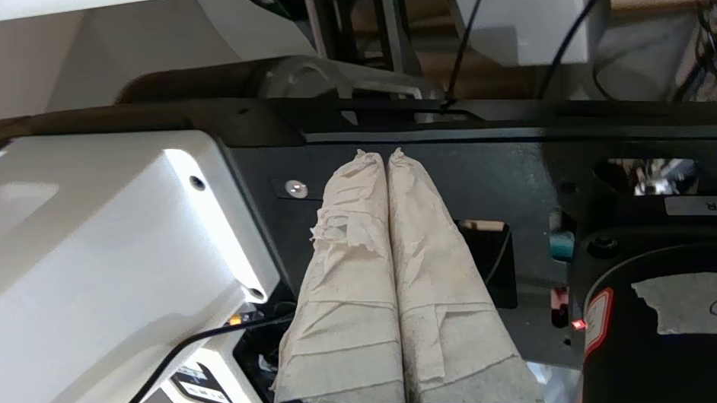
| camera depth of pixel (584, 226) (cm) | 21.5 |
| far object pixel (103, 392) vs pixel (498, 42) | pixel (498, 42) |
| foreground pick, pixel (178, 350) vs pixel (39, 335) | pixel (39, 335) |
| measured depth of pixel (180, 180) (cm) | 26.2 |
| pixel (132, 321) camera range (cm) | 24.8 |
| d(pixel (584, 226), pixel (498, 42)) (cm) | 54.8 |
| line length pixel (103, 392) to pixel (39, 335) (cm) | 4.9 |
